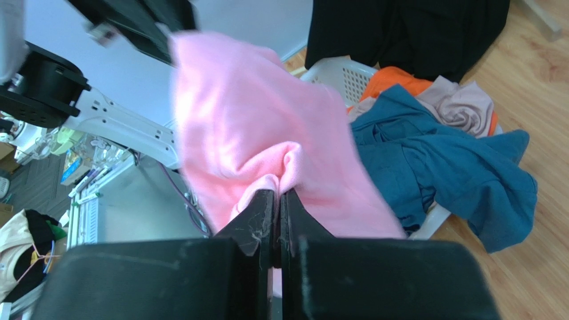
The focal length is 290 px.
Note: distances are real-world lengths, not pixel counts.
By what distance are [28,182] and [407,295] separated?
4139mm

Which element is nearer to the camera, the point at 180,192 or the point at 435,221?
the point at 435,221

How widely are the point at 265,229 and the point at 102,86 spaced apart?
0.833 meters

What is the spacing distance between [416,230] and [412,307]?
0.381m

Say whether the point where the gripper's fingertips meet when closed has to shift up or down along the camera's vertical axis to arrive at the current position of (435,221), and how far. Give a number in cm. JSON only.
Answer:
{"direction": "down", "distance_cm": 6.1}

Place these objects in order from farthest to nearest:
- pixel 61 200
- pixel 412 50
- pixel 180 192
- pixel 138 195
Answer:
pixel 61 200 > pixel 138 195 > pixel 180 192 > pixel 412 50

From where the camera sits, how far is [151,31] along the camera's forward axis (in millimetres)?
164

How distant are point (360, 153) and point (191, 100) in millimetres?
381

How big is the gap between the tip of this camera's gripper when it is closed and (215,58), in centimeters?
8.0

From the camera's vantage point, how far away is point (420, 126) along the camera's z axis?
0.417 meters

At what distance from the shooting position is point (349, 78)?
56.2cm

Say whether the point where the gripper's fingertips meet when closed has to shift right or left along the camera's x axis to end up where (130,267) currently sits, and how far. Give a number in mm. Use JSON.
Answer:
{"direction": "left", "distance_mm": 16}

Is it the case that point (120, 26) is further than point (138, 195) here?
No

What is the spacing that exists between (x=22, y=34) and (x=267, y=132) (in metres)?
0.362

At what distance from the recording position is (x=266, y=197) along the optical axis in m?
0.118

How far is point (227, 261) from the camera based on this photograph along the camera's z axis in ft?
0.119

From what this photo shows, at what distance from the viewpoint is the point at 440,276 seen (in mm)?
31

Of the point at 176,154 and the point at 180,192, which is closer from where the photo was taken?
the point at 176,154

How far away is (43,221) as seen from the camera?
1264 mm

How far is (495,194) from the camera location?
1.051ft

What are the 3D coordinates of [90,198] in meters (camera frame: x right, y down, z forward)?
(-0.601, 0.126, 0.899)

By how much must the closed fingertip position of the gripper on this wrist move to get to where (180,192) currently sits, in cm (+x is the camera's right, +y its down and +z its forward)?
(-25.2, 6.7, 57.0)

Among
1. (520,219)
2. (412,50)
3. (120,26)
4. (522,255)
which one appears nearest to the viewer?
(120,26)

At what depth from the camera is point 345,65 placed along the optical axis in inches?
21.38

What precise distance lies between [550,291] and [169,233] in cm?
69.9

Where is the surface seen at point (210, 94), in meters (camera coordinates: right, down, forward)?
(-0.037, -0.034, 0.151)

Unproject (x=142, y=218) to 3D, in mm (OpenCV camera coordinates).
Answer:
(-369, 158, 762)
